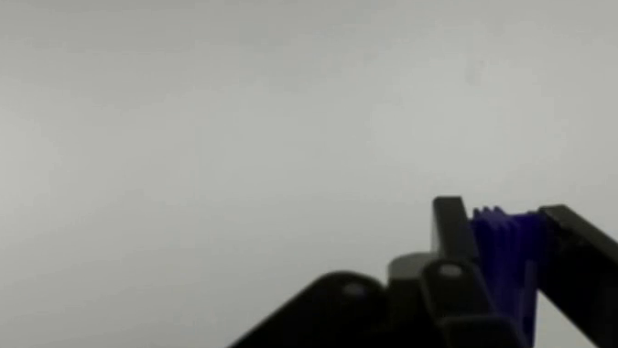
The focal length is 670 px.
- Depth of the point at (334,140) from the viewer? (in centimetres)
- 33.0 cm.
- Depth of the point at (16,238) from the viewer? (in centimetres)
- 33.7 cm.
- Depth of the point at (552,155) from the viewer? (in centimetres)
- 31.9 cm.
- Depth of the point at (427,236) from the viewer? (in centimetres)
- 32.0 cm.
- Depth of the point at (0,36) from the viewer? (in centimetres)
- 34.9 cm.
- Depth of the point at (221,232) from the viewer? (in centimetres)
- 32.9 cm.
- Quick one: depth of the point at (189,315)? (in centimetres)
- 32.5 cm.
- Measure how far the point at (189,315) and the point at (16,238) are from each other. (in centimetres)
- 9.0 cm.
